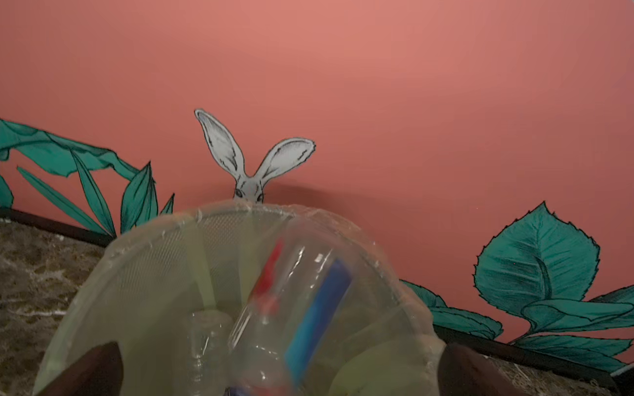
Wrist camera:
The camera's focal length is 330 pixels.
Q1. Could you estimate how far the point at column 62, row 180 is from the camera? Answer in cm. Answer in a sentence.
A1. The camera's distance to the point at column 62, row 180 comes out to 52.8 centimeters.

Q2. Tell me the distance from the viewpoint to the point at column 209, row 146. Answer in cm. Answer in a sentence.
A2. Along the camera's viewing axis, the point at column 209, row 146 is 45.2 centimeters out.

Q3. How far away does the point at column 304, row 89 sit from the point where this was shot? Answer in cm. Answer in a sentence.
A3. Seen from the camera, the point at column 304, row 89 lies at a depth of 38.4 centimeters.

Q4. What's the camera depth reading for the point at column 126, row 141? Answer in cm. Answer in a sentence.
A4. From the viewpoint of this photo, the point at column 126, row 141 is 46.1 centimeters away.

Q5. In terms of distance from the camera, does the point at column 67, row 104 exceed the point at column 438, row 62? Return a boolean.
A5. true

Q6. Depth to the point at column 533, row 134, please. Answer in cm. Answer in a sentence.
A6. Judging by eye, the point at column 533, row 134 is 39.3 centimeters from the camera.

